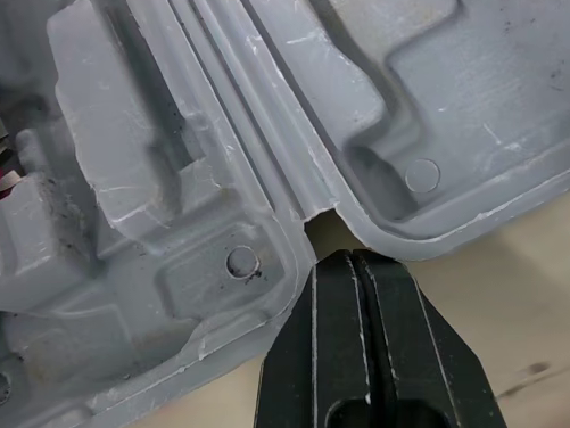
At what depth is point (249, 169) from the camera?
95 millimetres

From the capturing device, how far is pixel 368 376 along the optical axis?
2.31 inches

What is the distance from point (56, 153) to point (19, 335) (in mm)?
48

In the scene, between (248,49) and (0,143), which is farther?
(0,143)

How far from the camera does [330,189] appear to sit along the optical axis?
9.0 cm

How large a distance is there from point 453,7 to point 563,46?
0.99 inches

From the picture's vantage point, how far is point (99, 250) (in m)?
0.112

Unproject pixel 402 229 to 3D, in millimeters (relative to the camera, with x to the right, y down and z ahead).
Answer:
(23, 3, 86)

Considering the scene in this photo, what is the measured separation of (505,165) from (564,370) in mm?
46

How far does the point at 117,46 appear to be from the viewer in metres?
0.117

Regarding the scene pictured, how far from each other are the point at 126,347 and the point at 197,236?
3.2cm

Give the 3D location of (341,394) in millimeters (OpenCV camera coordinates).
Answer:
(7, 23, 56)

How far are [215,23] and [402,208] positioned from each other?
6.0cm

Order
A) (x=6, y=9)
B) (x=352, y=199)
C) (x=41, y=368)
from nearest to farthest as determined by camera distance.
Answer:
(x=352, y=199)
(x=41, y=368)
(x=6, y=9)

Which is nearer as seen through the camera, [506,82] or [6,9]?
[506,82]

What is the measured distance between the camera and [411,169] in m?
0.096

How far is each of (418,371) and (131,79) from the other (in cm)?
9.5

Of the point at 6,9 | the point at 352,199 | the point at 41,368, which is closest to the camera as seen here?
the point at 352,199

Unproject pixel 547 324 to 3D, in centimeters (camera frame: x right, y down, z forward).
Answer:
(5.8, 2.4, 9.3)

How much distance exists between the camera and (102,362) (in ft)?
0.361

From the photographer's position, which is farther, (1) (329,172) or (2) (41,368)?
(2) (41,368)

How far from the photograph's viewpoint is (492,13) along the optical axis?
0.331 ft

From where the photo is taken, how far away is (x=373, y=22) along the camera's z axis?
0.104 m
